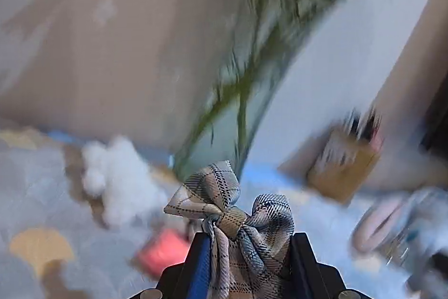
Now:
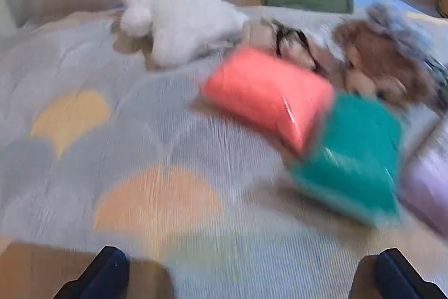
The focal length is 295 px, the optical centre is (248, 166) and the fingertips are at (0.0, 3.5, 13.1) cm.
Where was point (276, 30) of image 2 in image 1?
[187, 221]
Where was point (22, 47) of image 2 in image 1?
out of view
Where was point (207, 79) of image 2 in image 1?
[142, 247]
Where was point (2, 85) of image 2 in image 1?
out of view
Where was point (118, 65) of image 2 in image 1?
[74, 213]
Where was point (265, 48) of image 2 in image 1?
[180, 233]
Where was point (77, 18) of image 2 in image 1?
[33, 138]
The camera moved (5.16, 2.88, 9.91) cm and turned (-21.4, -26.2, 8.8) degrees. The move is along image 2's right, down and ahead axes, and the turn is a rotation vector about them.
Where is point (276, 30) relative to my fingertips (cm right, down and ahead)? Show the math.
Same point in image 1: (187, 221)
Lens distortion: too large to triangulate
Estimated depth ≈ 16.2 cm
Right of the camera ≈ 1.7 cm
Down from the camera ≈ -8.0 cm
From the fingertips = (right, down, depth) - fingertips = (1.7, -8.0, 16.2) - (0.0, 3.5, 13.1) = (1.7, -11.5, 3.1) cm
Would closing now pinch that exact spot? no
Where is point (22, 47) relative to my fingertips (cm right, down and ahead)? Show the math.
Same point in image 1: out of view, so can't triangulate
Estimated depth ≈ 18.1 cm
Right of the camera ≈ -19.3 cm
Down from the camera ≈ -10.1 cm
From the fingertips = (right, down, depth) - fingertips = (-19.3, -10.1, 18.1) - (0.0, 3.5, 13.1) = (-19.3, -13.6, 5.0) cm
Would closing now pinch that exact spot? no
